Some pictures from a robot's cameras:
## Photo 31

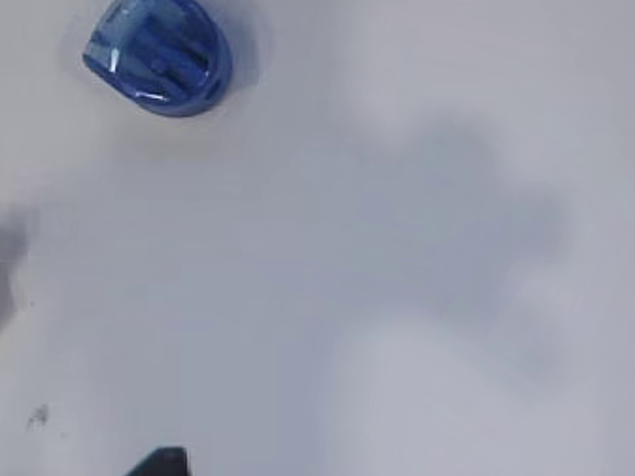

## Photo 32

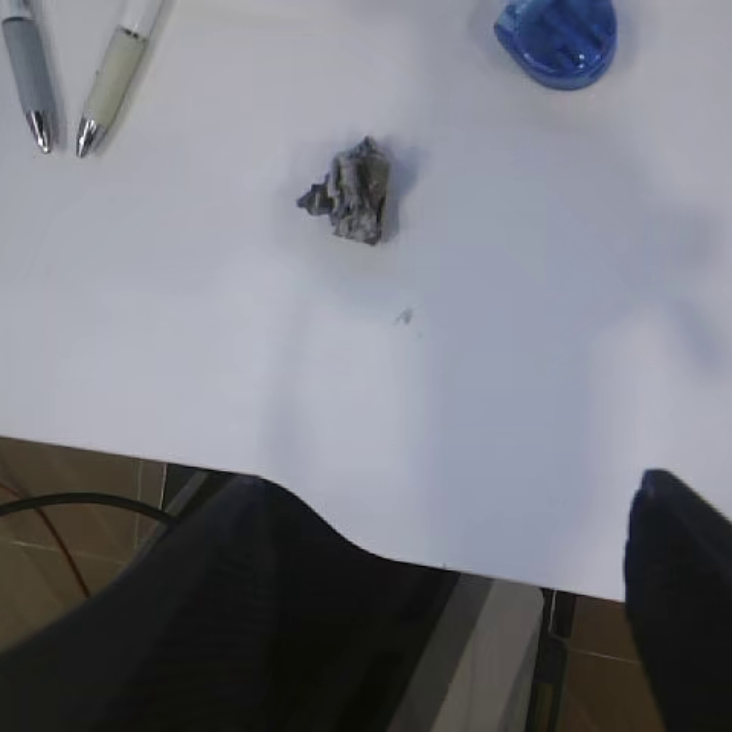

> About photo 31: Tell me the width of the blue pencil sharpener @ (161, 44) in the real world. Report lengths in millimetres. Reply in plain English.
42 mm, roughly.
